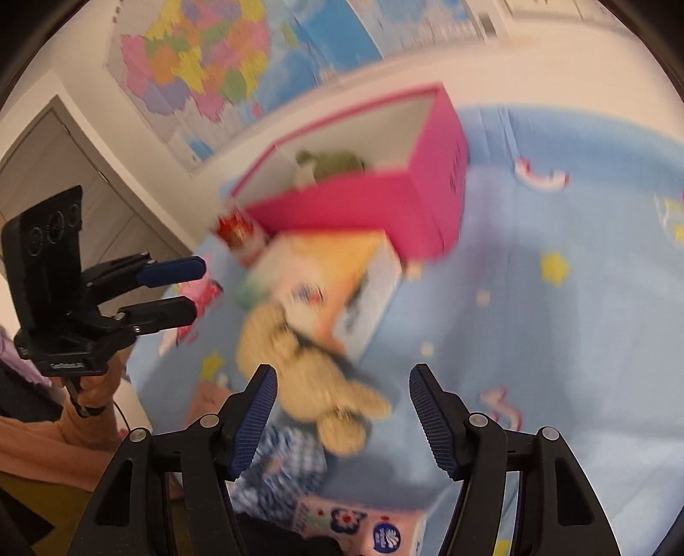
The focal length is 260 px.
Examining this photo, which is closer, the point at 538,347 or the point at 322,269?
the point at 538,347

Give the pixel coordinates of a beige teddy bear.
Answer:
(308, 368)

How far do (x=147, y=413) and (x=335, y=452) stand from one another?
34.1 cm

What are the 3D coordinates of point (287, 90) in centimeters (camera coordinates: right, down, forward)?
(-9.3, -34.2, 32.0)

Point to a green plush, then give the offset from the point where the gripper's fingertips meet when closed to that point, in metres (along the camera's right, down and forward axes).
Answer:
[334, 163], offset (-0.013, -0.197, 0.150)

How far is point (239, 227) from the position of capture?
9.18 inches

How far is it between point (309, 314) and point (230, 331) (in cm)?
16.9

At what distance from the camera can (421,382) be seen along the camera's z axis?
0.095m

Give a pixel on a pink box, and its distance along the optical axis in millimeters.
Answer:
(363, 205), 177 millimeters

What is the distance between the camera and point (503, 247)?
0.176 m

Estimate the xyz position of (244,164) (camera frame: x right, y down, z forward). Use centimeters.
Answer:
(-24.4, -33.3, 55.1)

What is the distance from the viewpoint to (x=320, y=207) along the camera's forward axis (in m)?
0.198

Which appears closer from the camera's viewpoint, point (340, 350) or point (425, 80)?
point (340, 350)

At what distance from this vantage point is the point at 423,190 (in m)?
0.152

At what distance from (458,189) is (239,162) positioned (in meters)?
0.553

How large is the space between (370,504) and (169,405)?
0.962ft

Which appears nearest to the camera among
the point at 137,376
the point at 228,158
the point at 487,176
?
the point at 487,176

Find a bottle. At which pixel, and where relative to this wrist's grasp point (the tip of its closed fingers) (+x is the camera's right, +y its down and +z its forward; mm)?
(240, 231), offset (-102, -103, 106)

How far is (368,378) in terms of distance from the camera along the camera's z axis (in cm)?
17.2

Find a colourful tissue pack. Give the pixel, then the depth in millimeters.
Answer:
[325,274], 177 millimeters

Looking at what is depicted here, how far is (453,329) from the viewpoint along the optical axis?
0.536 feet

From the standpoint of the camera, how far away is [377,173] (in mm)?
146
